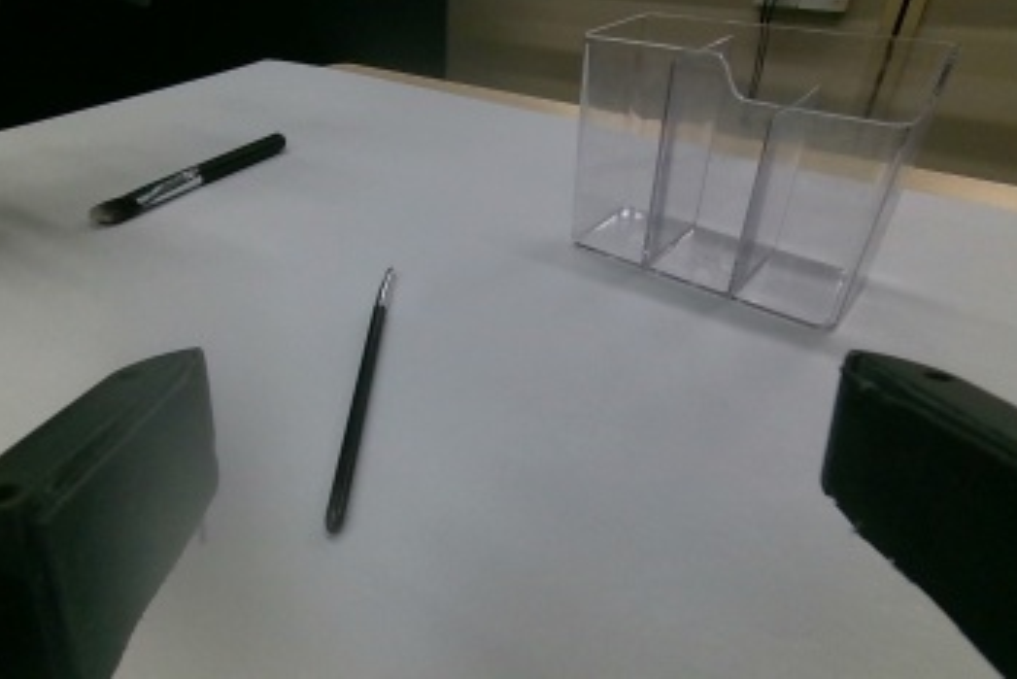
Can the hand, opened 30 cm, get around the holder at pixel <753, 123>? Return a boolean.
true
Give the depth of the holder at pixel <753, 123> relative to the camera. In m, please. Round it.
0.23
